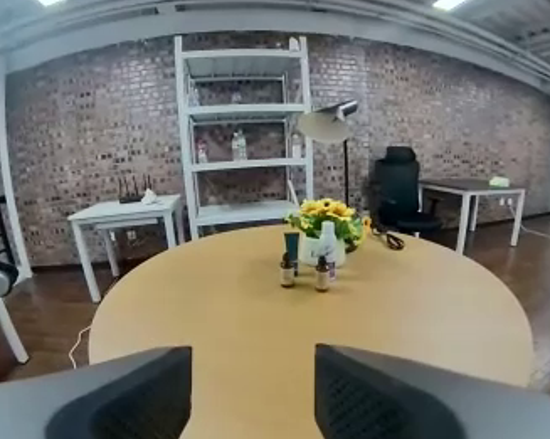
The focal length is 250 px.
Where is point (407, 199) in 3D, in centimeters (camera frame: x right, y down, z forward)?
(138.9, -21.3, 251.1)

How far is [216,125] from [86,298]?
2.062 metres

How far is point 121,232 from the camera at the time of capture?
2.460 m

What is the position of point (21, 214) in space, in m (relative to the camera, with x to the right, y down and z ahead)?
(-2.935, -0.071, 2.150)

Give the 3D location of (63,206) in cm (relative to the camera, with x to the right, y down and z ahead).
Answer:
(-230.8, -15.6, 225.5)

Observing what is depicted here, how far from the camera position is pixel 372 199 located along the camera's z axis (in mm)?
2889

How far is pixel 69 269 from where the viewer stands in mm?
2416

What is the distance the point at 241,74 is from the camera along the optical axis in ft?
7.434

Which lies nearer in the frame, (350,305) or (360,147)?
(350,305)

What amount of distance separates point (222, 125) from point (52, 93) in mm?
1920

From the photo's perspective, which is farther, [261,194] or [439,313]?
[261,194]

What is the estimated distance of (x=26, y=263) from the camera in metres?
2.176

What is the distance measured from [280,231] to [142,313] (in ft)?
2.110

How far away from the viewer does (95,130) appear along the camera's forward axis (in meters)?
2.171

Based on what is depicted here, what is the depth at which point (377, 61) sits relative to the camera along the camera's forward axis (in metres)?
2.559

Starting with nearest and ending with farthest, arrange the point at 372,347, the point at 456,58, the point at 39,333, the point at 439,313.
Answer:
the point at 372,347 → the point at 439,313 → the point at 39,333 → the point at 456,58

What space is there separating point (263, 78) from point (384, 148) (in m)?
1.557

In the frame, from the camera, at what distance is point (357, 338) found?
1.283ft

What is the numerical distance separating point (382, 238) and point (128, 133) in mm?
2486

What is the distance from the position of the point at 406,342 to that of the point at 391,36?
337.6 cm

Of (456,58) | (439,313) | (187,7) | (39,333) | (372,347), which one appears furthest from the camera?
(456,58)

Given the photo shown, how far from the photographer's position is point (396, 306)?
0.472 meters

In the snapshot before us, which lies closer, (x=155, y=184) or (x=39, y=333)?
(x=39, y=333)
